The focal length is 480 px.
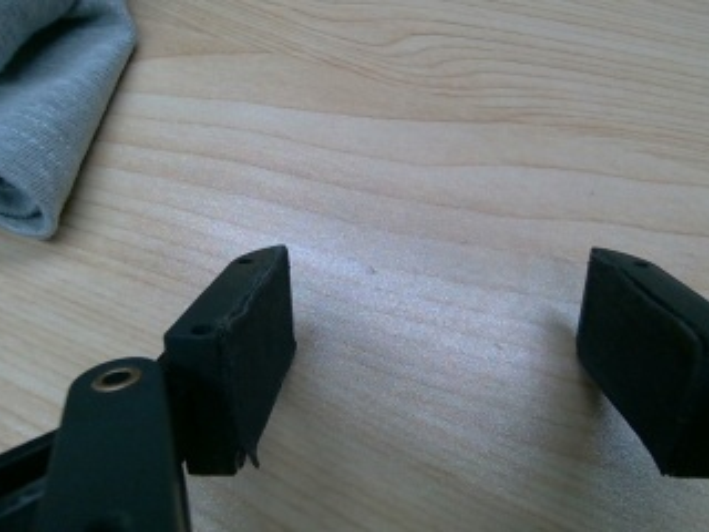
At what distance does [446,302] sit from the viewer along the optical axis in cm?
10.9

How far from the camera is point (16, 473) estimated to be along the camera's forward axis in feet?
0.182

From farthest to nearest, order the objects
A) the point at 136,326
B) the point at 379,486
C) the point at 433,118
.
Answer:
1. the point at 433,118
2. the point at 136,326
3. the point at 379,486

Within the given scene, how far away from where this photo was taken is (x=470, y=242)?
116 mm

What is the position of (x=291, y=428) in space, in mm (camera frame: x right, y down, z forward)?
(-12, 33, 98)

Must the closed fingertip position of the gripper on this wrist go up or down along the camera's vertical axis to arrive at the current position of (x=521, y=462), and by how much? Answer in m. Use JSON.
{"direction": "down", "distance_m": 0.032}

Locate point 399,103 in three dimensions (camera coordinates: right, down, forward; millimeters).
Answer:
(14, -48, 140)

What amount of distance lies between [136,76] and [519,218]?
12.2 cm

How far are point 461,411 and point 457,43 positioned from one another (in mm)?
116

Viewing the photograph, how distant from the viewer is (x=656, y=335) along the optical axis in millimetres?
67

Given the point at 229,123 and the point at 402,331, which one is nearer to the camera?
the point at 402,331

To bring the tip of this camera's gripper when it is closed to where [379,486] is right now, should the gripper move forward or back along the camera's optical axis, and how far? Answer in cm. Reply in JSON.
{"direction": "back", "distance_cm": 1.9}

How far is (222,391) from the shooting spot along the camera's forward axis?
62 millimetres

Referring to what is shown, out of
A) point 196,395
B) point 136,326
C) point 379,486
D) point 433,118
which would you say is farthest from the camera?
point 433,118

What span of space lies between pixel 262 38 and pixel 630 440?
15.3cm

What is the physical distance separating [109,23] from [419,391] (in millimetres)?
146

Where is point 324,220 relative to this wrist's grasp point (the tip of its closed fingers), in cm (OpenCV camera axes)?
(-2.6, -1.8, 1.1)

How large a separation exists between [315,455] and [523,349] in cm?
4.9

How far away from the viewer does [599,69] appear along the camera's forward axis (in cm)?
14.2

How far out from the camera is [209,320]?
2.46 inches

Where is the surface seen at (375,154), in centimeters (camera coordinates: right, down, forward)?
(0.6, -3.1, 13.2)

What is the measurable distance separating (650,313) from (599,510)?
0.140 feet

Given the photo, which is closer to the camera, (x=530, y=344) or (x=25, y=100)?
(x=530, y=344)

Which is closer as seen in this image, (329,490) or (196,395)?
(196,395)

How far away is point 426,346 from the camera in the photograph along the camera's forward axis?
104 mm

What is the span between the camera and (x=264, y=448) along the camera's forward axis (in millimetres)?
97

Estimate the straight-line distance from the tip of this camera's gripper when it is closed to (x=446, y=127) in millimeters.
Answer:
52
